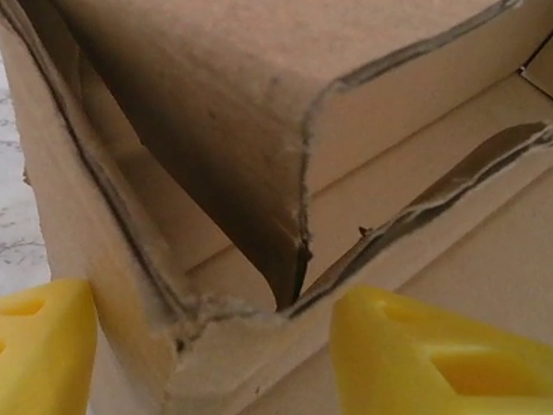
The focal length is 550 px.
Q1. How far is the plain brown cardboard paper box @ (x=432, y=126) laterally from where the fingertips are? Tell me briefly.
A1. Something like 106 millimetres right.

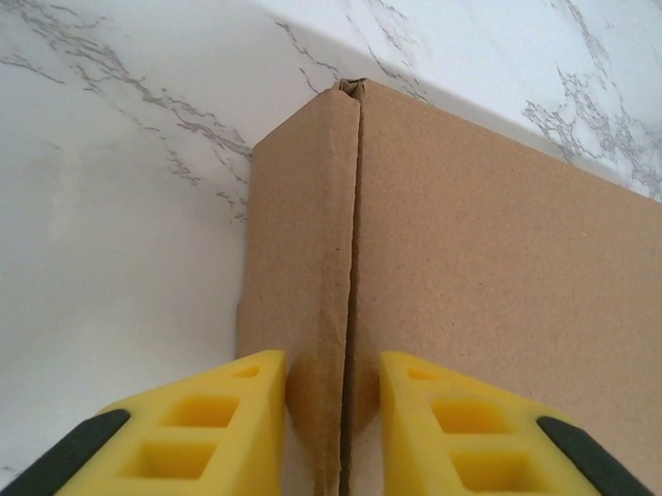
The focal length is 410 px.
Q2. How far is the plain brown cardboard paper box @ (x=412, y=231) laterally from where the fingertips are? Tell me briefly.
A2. Something like 19 millimetres right.

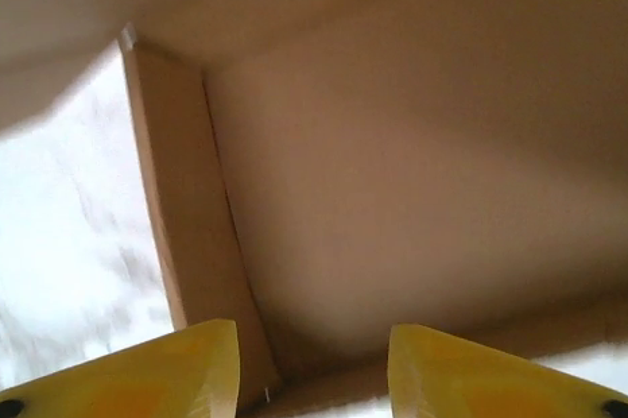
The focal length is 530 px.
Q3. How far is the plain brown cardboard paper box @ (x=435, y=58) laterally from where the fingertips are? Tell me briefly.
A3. Something like 52 millimetres right.

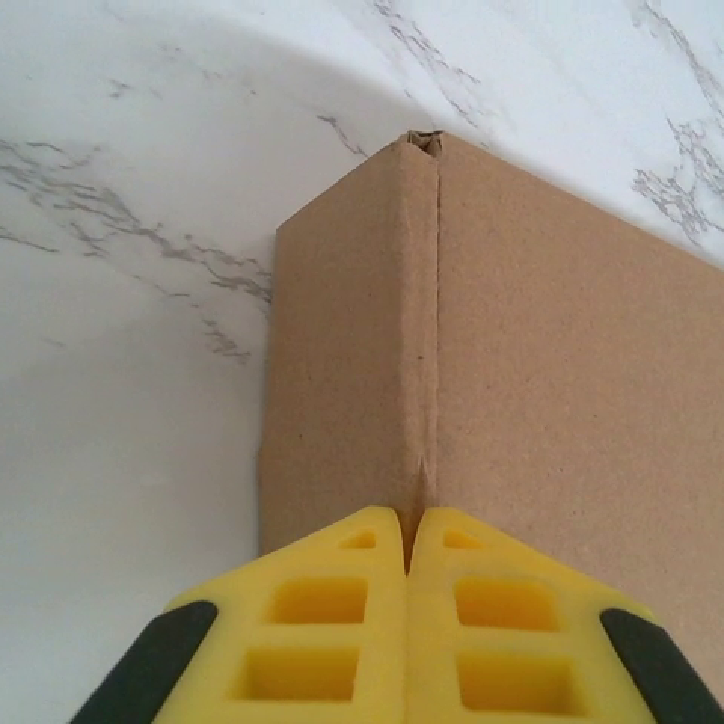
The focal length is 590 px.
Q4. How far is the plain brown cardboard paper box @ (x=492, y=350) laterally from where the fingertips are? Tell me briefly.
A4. Something like 15 millimetres right.

